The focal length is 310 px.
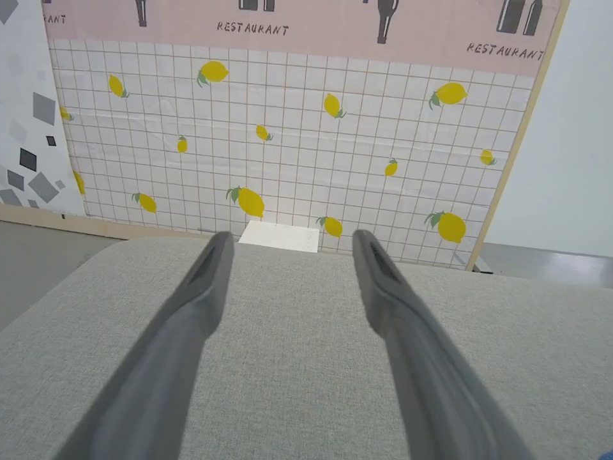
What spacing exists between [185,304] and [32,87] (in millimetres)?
1157

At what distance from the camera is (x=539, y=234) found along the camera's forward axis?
1143 mm

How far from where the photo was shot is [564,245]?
1.157 m

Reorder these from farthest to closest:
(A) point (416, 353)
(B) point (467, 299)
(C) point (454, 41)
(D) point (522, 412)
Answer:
(C) point (454, 41), (B) point (467, 299), (D) point (522, 412), (A) point (416, 353)

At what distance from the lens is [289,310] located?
0.325 m

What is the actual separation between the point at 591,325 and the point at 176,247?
0.508m

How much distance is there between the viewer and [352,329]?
1.012 ft

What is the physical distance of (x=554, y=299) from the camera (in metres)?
0.402

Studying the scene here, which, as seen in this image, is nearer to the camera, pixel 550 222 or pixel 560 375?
pixel 560 375

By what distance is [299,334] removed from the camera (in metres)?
0.297

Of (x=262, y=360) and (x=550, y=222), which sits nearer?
(x=262, y=360)

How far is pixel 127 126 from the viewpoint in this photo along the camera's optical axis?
85.9 cm

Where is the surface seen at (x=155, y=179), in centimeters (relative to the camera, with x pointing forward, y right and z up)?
(93.4, -47.2, 15.7)

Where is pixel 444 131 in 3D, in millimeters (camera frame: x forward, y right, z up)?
(817, 352, 254)

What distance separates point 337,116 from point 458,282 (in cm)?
55.4

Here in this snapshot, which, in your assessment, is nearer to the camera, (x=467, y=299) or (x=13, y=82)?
(x=467, y=299)

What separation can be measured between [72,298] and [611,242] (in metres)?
1.565

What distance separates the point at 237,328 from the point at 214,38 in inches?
29.16

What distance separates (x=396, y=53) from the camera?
2.431ft

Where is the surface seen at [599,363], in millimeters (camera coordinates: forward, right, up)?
(303, 275, -126)

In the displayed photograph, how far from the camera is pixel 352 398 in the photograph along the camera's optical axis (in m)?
0.245

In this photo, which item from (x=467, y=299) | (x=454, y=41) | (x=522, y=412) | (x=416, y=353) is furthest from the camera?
(x=454, y=41)

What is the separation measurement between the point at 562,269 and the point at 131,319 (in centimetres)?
140.0
